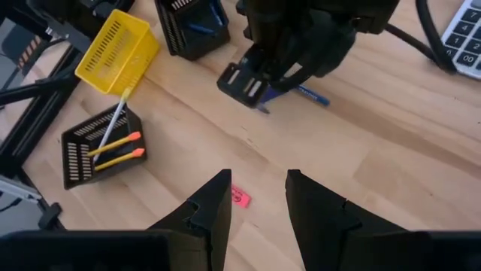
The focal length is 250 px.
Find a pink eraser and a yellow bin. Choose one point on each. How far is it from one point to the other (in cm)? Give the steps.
Pink eraser: at (241, 199), depth ≈ 36.5 cm
Yellow bin: at (119, 56), depth ≈ 52.2 cm
Gap in the image plane ≈ 37.3 cm
Depth gap = 52.2 - 36.5 = 15.7 cm
Distance = √(gap in the image plane² + depth gap²) = √(37.3² + 15.7²) = 40.5 cm
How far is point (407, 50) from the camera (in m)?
0.34
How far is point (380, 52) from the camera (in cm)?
35.3
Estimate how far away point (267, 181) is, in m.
0.36
